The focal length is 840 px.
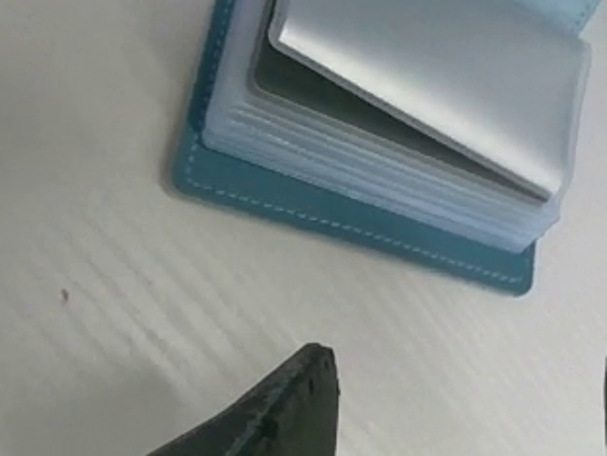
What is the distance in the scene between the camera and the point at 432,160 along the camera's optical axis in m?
0.215

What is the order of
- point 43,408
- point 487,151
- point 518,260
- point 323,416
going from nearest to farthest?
point 323,416 → point 43,408 → point 487,151 → point 518,260

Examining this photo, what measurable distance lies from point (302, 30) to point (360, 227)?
0.167 feet

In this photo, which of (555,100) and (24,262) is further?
(555,100)

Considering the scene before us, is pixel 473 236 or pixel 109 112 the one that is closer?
pixel 109 112

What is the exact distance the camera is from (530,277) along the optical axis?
9.31 inches

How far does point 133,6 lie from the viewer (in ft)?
0.690

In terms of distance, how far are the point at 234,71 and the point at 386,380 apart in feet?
0.282

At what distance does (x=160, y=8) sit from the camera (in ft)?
0.697

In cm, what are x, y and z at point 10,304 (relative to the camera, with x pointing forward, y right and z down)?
(19.1, -5.9, 1.6)

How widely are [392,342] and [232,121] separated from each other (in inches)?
2.74

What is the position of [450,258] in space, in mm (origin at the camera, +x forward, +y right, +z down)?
(226, 40, 8)

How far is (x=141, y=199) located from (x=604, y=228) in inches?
5.53

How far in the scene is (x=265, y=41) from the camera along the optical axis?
0.660 feet

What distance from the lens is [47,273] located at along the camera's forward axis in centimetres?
19.4

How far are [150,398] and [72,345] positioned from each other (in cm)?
2.0

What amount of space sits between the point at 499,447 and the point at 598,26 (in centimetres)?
14.1

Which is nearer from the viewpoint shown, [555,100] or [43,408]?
[43,408]

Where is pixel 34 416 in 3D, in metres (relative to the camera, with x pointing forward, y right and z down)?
(0.189, -0.055, 0.039)

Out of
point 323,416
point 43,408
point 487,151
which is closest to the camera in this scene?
point 323,416

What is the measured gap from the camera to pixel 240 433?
104 millimetres

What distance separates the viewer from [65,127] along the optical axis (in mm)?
200

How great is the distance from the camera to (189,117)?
0.208 m
